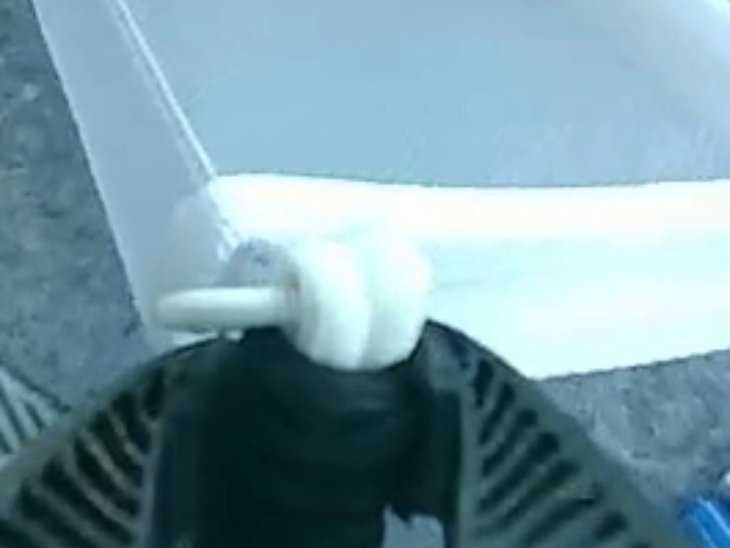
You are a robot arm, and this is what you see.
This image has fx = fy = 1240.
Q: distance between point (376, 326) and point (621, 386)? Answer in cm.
17.7 centimetres
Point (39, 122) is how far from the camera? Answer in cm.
30.8 centimetres
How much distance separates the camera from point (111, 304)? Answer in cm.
29.1 centimetres
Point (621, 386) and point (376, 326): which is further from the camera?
point (621, 386)
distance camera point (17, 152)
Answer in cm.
30.5 centimetres
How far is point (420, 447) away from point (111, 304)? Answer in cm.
18.4 centimetres
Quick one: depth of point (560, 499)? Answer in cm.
10.2 centimetres
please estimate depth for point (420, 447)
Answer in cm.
11.9 centimetres
